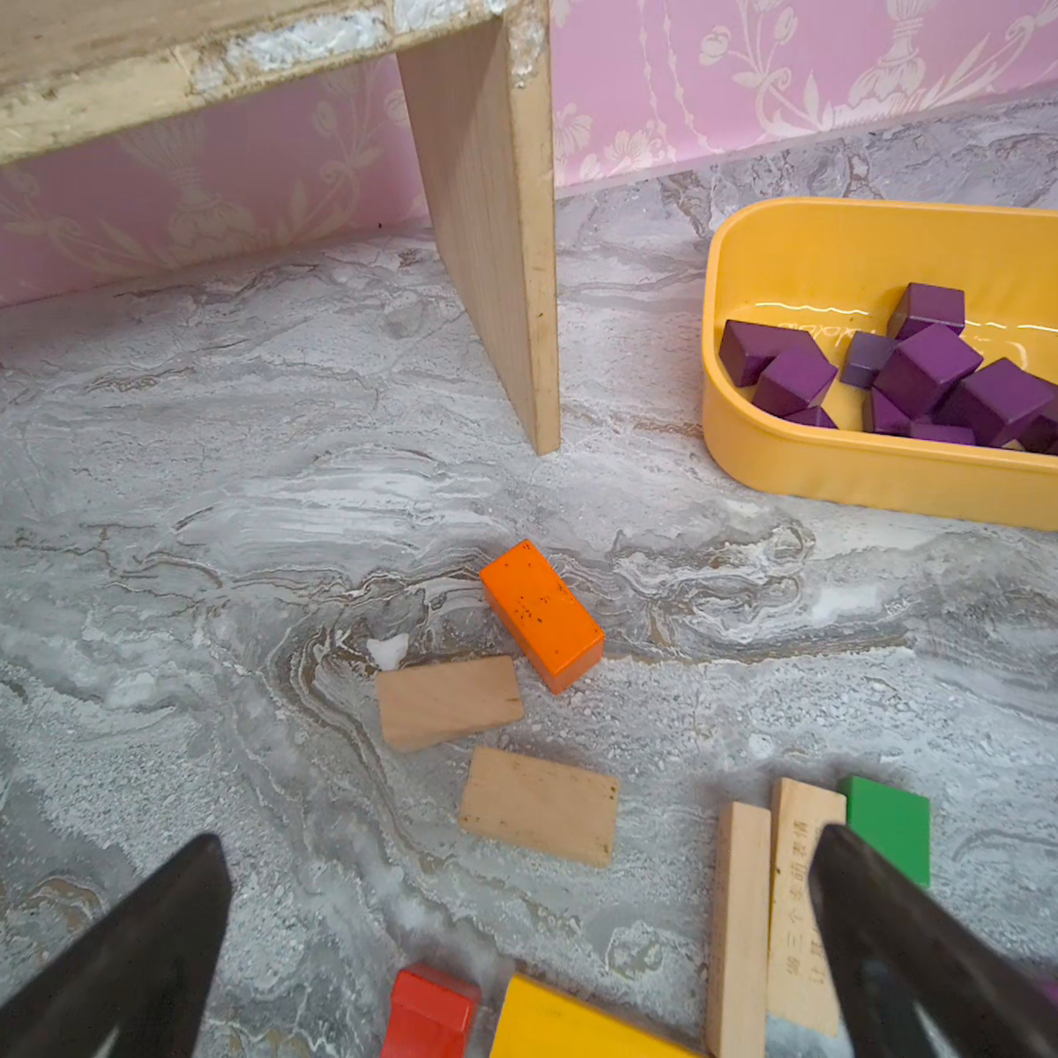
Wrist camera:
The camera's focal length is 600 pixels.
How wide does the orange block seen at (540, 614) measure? around 3 cm
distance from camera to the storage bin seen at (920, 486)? around 28 cm
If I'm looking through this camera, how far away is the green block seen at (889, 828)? around 23 cm
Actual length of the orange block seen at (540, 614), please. around 6 cm
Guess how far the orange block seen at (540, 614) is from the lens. around 27 cm
